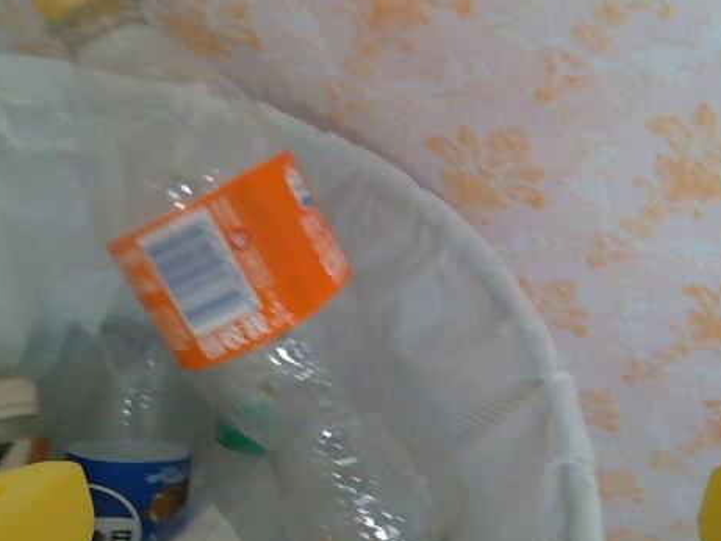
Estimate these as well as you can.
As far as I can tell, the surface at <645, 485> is 41.9 centimeters from the camera.
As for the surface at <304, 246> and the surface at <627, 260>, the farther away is the surface at <627, 260>.
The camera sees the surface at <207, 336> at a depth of 19.4 centimeters.
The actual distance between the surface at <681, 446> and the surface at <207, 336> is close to 32.0 centimeters.
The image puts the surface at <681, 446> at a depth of 37.6 centimeters.
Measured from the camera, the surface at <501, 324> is 23.7 centimeters away.
